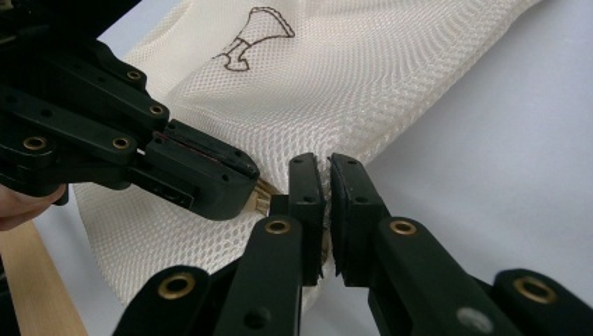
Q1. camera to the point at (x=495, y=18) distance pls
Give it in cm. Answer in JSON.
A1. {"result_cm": 18.0}

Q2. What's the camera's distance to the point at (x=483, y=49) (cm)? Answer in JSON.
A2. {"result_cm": 17.7}

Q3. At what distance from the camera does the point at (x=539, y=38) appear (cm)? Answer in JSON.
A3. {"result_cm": 18.7}

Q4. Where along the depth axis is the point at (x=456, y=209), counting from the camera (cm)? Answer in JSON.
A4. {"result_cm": 15.0}

